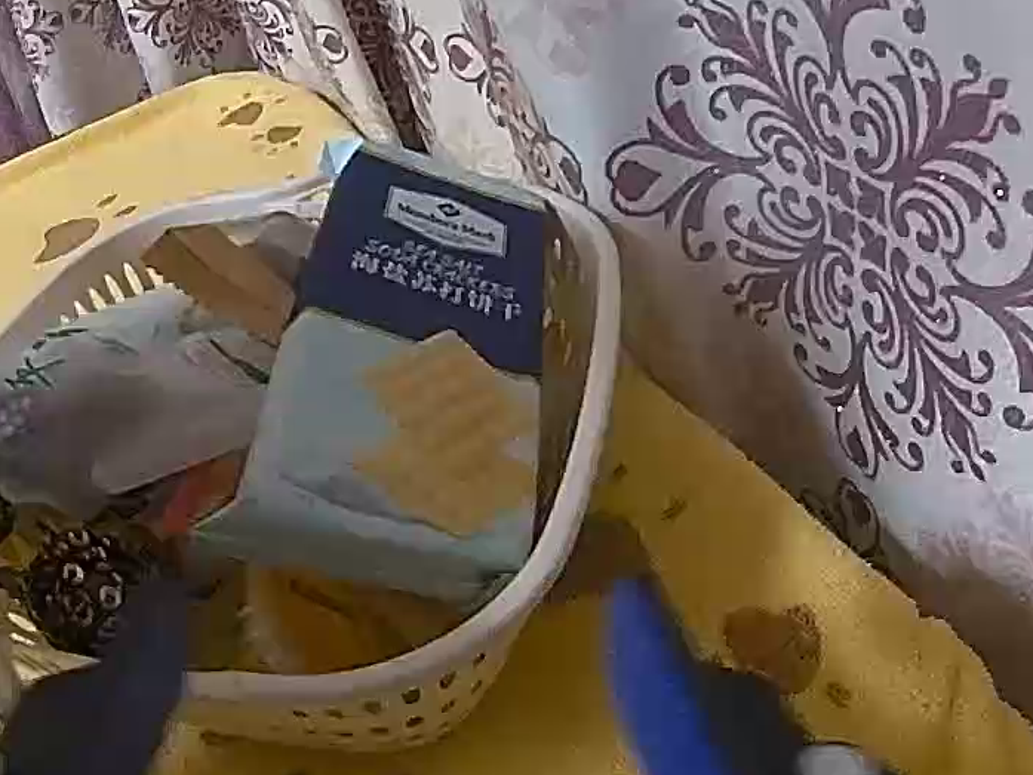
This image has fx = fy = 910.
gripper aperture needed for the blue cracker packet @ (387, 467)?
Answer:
I'd put it at 5.3 centimetres.
